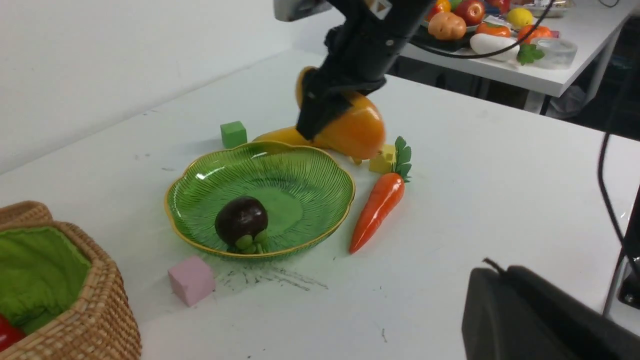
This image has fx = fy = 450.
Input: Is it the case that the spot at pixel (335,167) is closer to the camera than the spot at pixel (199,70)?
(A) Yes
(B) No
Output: (A)
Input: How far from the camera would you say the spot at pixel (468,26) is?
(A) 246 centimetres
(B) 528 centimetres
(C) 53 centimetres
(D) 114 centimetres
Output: (D)
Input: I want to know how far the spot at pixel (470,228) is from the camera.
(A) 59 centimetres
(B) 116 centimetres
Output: (A)
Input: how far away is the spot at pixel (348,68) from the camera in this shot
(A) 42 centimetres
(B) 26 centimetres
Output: (A)
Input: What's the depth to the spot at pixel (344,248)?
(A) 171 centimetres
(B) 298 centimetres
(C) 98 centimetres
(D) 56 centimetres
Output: (D)
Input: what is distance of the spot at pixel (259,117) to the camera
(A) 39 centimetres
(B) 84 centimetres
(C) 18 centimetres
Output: (B)
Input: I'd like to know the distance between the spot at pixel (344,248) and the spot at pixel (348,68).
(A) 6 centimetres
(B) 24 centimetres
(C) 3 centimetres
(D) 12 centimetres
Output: (B)
